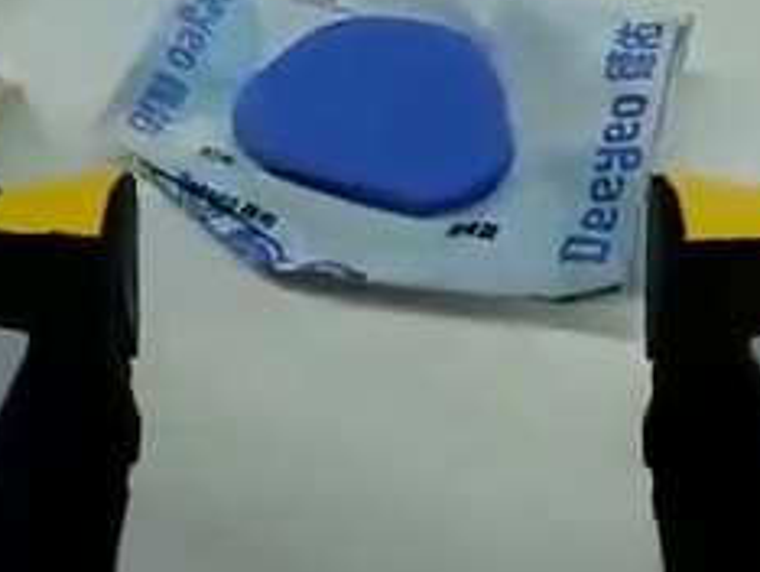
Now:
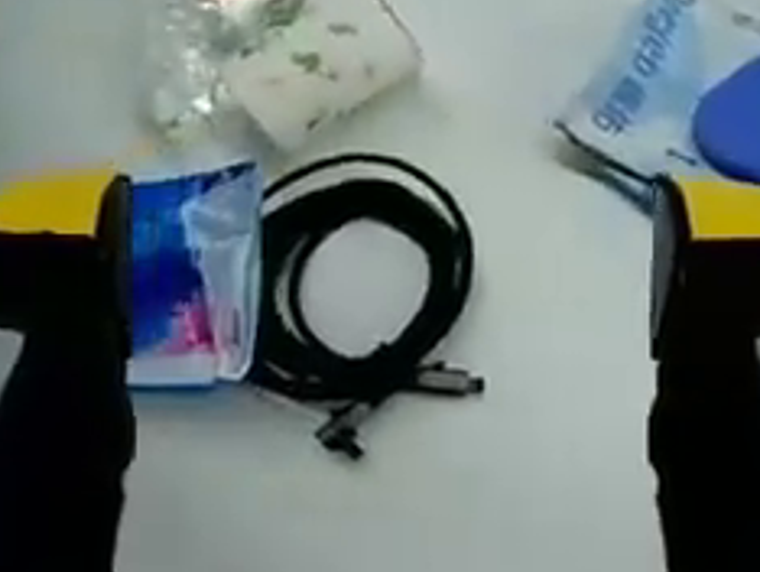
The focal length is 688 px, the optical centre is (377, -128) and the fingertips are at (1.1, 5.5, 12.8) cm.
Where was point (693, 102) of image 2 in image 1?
[232, 93]
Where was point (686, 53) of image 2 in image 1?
[236, 40]
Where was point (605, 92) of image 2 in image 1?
[138, 92]
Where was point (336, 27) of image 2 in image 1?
out of view
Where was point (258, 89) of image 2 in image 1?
out of view
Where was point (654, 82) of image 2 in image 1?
[194, 76]
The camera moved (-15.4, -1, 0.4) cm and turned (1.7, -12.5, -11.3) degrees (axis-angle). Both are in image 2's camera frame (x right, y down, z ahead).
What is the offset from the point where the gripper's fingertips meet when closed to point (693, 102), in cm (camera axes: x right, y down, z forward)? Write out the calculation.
In image 1: (232, 93)
Lens distortion: too large to triangulate
Estimated depth: about 26.8 cm
Right of the camera: about 13.9 cm
Down from the camera: about 10.1 cm
From the fingertips = (right, down, depth) - fingertips = (13.9, 10.1, 26.8) - (1.1, 5.5, 12.8) = (12.8, 4.6, 14.0) cm
Would the fingertips close on that exact spot? no
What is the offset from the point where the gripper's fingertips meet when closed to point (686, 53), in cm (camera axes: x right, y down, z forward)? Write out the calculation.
In image 1: (236, 40)
Lens distortion: too large to triangulate
Estimated depth: about 28.6 cm
Right of the camera: about 14.2 cm
Down from the camera: about 8.3 cm
From the fingertips = (right, down, depth) - fingertips = (14.2, 8.3, 28.6) - (1.1, 5.5, 12.8) = (13.1, 2.8, 15.8) cm
Would the fingertips close on that exact spot? no
